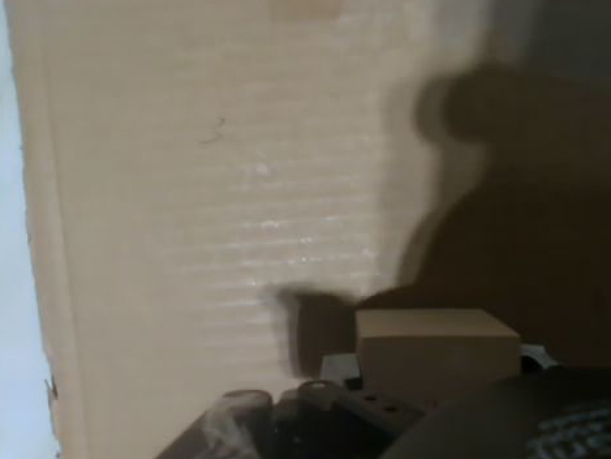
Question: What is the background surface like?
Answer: It is a flat, brown, faintly ridged surface with a worn left edge.

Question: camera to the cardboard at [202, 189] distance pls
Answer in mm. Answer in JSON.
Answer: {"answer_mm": 243}

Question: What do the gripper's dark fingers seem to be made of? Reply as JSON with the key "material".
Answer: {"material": "plastic"}

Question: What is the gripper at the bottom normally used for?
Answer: It is used for grasping and holding objects.

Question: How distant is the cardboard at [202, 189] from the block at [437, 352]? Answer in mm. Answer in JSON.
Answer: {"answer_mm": 122}

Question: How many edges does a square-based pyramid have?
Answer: Eight edges

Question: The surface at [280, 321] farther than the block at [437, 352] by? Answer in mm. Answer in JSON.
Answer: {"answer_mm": 79}

